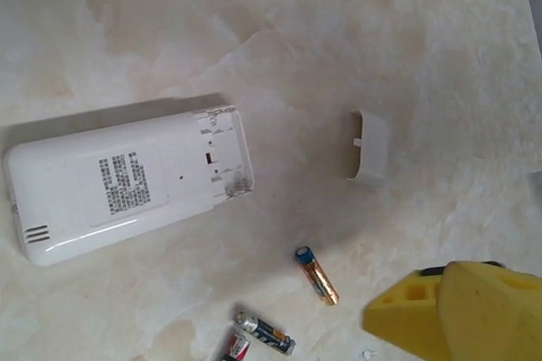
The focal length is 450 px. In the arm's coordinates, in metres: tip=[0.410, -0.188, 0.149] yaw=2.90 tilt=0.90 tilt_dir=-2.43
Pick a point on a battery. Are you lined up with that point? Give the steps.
Battery: at (268, 334)
Spot straight below the gripper: (52, 251)
Offset right in the image: about 0.126 m
Offset up in the image: about -0.049 m
Image right, in the arm's axes = (cos(yaw), sin(yaw)) = (cos(2.90), sin(2.90)) = (-0.971, 0.239)
Image up, in the arm's axes = (-sin(yaw), cos(yaw)) = (-0.239, -0.971)
Move = offset right * image right + offset up * image up = 0.126 * (-0.971, 0.239) + (-0.049) * (-0.239, -0.971) = (-0.111, 0.078) m
New position = tip + move = (0.410, -0.188) + (-0.111, 0.078) = (0.299, -0.110) m
Length of the move = sqrt((-0.111)^2 + 0.078^2) = 0.136 m
Lined up (within 0.02 m)? 0.136 >= 0.02, so no
